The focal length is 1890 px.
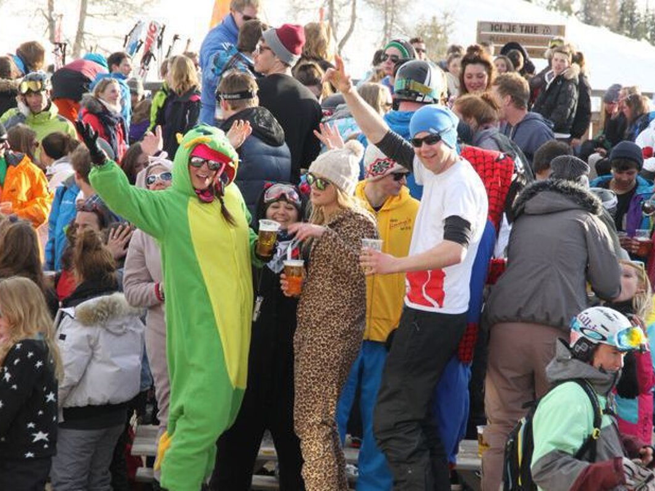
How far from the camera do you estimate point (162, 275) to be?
10.9 m

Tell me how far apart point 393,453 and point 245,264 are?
1.30 metres

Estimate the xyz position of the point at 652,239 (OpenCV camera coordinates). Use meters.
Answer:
(2.47, -0.04, 14.34)

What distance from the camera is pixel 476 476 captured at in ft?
38.6

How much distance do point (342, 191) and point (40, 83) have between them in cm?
829

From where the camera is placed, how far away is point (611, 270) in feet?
32.9

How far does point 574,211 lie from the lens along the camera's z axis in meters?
10.1

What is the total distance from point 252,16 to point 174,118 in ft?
7.90

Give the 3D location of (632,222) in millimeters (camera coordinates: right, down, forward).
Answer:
(2543, -192, 15740)

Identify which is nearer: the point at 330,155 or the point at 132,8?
the point at 330,155

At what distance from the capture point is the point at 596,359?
27.5 ft

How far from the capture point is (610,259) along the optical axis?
10026 mm

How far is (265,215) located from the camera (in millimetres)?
11008

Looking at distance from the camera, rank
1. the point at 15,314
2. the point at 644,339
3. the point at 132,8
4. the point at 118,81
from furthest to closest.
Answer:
the point at 132,8 → the point at 118,81 → the point at 15,314 → the point at 644,339

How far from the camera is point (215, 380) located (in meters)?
9.84

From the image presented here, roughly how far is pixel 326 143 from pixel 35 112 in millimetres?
7259

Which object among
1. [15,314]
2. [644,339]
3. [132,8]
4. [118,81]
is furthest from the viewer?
[132,8]

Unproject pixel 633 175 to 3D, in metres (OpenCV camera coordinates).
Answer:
(2.59, -0.59, 15.99)

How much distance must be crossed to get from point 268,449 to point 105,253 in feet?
5.37

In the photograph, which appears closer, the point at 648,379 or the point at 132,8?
the point at 648,379

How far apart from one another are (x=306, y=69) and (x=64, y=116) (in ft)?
17.3

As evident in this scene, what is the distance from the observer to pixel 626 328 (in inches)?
330
